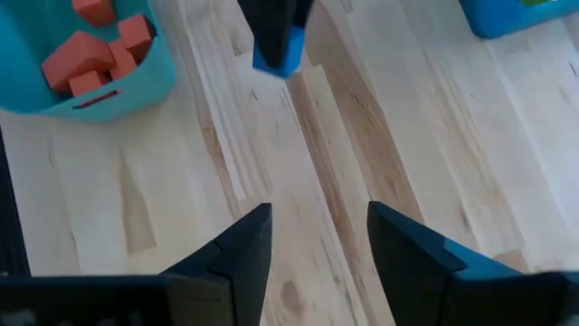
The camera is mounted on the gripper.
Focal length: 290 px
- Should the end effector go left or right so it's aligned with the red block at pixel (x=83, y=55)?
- left
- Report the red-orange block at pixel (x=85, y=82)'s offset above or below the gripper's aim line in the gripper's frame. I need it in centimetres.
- up: 2.9 cm
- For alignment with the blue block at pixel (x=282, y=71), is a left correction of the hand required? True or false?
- true
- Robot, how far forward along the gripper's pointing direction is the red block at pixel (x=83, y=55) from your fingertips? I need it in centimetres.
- 20.7 cm
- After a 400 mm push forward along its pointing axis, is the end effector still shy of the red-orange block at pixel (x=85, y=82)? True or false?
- false
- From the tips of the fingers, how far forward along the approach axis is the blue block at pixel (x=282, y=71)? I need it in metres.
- 0.141 m
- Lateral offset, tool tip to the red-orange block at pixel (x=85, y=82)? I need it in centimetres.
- left: 22.3 cm
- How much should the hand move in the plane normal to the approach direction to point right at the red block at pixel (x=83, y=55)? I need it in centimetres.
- left: 21.8 cm and up: 5.5 cm
